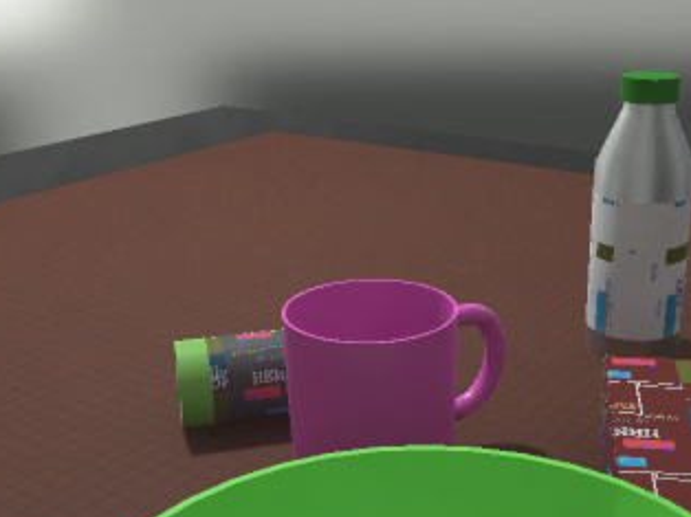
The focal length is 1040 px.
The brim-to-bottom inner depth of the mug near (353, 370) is 7 cm.
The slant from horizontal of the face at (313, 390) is 88°.
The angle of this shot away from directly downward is 72°.
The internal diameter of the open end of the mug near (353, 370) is 7 cm.
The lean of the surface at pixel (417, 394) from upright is 1°.
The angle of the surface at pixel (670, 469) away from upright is 90°.
